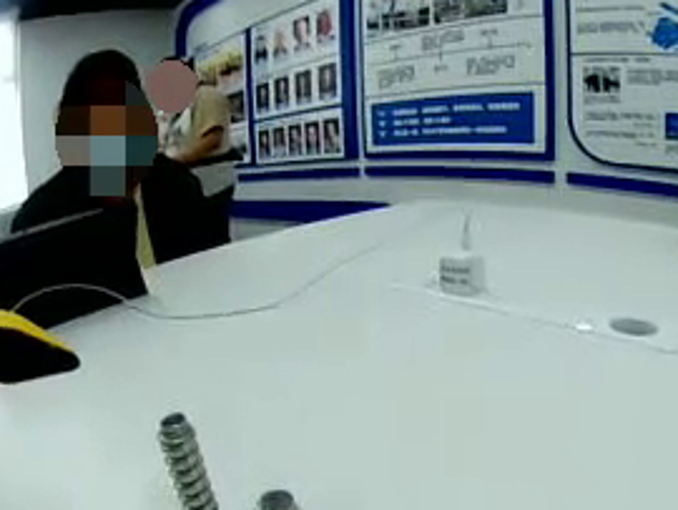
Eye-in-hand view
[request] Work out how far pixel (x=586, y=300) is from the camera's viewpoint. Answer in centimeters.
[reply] 45.2 cm
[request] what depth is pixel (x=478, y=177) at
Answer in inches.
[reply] 99.5 in
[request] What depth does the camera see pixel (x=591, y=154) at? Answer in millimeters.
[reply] 2043 mm
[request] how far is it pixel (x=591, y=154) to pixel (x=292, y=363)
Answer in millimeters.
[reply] 2053 mm
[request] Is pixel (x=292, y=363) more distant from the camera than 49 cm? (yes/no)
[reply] no
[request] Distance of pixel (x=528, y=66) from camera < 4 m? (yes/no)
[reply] yes
